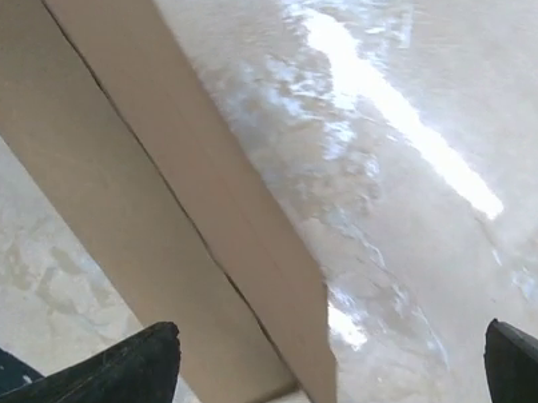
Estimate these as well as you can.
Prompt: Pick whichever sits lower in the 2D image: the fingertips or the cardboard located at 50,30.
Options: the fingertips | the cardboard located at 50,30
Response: the fingertips

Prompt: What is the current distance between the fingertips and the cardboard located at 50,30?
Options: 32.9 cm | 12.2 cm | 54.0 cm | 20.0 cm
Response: 12.2 cm

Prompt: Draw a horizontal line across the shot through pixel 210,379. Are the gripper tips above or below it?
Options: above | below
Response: above

